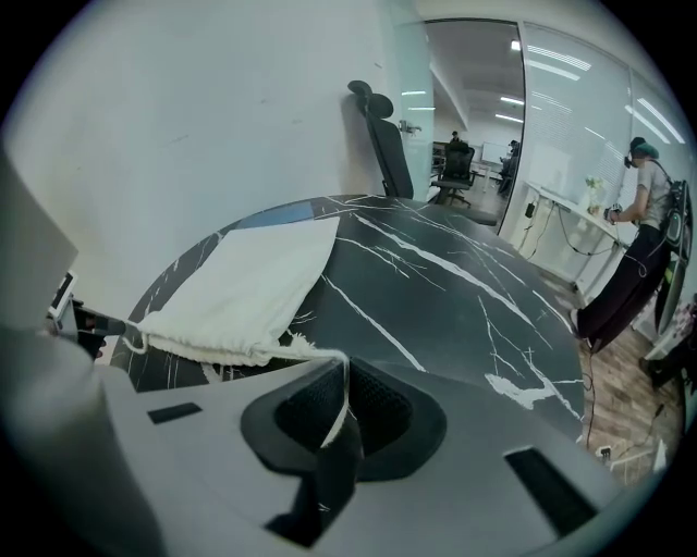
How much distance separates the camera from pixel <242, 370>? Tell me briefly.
Pixel <242, 370> is at a depth of 13.4 cm.
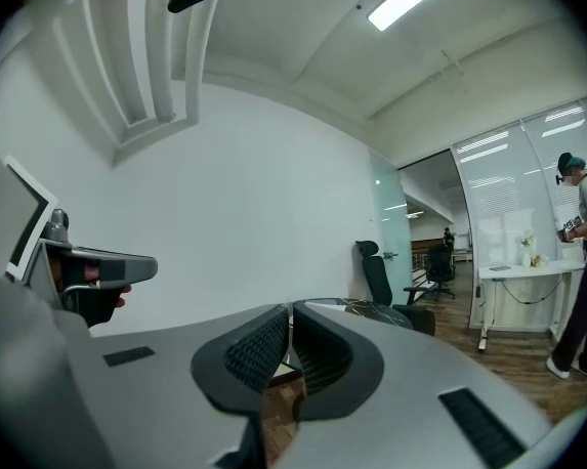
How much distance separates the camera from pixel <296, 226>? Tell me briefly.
Pixel <296, 226> is at a depth of 120.1 cm.
